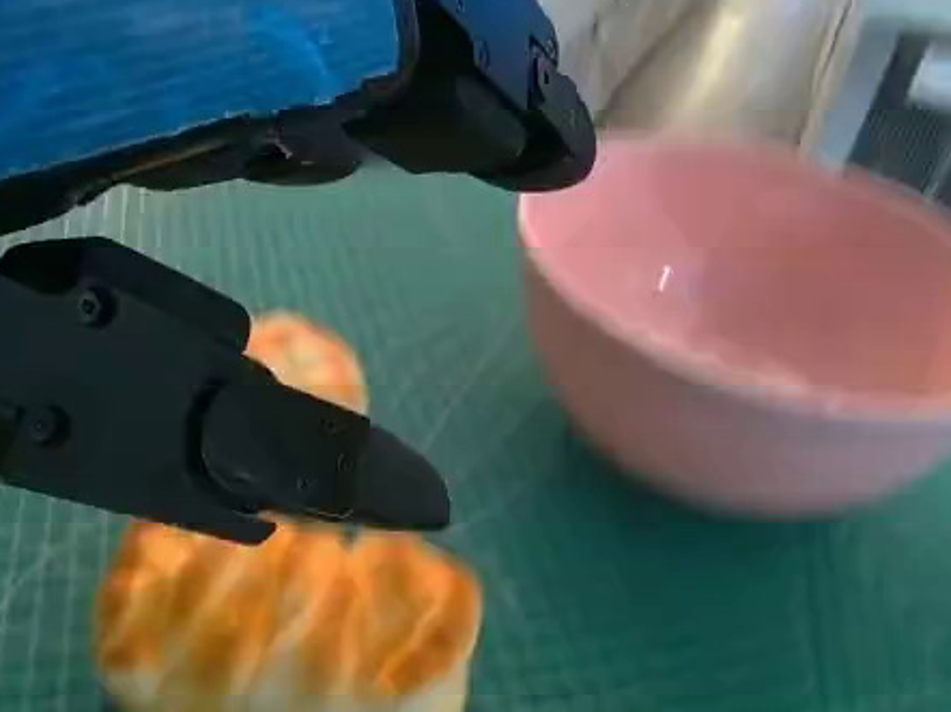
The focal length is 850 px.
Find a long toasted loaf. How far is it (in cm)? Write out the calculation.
Location: (289, 633)
Edges: (94, 616), (471, 658)
Apparent span = √((471 − 94)² + (658 − 616)²) = 379 px
True span ≈ 10.2 cm
Distance = focal length × true span / apparent span = 850 × 10.2 / 379 = 22.9 cm
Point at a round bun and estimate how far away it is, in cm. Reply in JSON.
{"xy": [308, 360], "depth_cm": 31.7}
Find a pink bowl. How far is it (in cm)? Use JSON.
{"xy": [790, 343], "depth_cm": 41.1}
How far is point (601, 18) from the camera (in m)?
1.93
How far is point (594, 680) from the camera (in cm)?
27.0
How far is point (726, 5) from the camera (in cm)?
321.5
